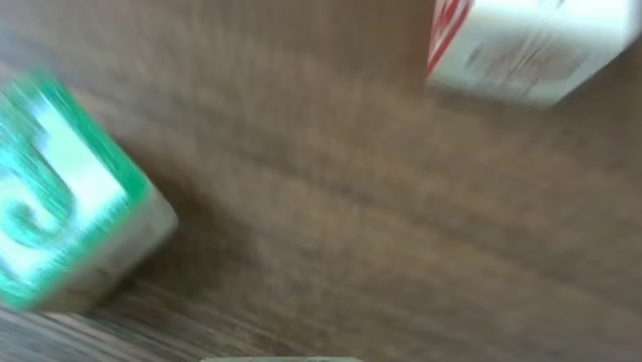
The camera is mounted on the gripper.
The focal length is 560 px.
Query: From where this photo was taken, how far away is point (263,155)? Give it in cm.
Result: Its depth is about 12.6 centimeters.
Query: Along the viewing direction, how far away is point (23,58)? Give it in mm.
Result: That's 125 millimeters.
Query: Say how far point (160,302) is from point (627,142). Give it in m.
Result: I get 0.113 meters.
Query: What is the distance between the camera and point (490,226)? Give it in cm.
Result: Depth: 12.8 centimeters.
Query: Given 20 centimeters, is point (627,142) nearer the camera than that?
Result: Yes.
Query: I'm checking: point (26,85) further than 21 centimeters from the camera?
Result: No.
